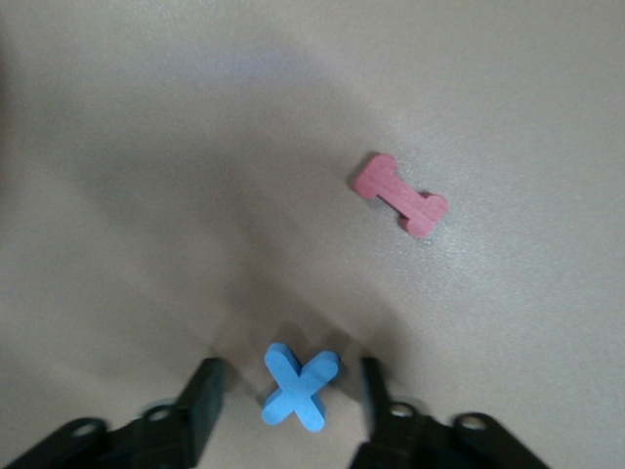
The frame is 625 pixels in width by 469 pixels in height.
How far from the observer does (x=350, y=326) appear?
0.147m

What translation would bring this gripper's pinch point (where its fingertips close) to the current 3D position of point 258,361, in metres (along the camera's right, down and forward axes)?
(-0.012, -0.010, -0.013)

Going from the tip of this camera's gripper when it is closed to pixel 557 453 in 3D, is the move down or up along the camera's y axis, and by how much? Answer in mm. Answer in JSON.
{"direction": "down", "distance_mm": 28}

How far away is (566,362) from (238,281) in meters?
0.131

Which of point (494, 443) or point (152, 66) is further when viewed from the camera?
point (152, 66)

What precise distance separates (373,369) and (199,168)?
0.328ft

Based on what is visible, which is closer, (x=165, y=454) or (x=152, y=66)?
(x=165, y=454)

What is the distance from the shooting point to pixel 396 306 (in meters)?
0.145

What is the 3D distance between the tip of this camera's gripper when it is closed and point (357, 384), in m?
0.031

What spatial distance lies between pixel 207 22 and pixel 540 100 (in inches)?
4.76

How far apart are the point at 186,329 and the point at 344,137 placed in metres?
0.097

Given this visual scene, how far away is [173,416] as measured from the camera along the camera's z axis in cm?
11.2

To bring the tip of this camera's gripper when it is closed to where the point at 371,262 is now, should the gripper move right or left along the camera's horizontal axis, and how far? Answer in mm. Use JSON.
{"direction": "right", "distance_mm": 32}

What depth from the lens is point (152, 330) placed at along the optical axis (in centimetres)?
15.1

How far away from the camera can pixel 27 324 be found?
153 mm

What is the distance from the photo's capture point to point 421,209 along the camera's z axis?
0.441 ft

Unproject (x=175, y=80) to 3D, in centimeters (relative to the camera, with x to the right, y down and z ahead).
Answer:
(-5.1, -5.7, 13.7)

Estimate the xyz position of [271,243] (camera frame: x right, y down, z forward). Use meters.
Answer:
(-0.016, 0.003, 0.144)

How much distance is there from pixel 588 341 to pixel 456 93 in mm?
107

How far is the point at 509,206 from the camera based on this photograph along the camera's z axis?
0.138m

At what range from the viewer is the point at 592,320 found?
5.61 inches

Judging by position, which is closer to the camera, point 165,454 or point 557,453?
point 165,454

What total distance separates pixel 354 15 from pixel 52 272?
15.1cm

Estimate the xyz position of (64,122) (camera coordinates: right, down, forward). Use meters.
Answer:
(-0.094, -0.043, 0.140)

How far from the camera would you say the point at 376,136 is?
0.447ft
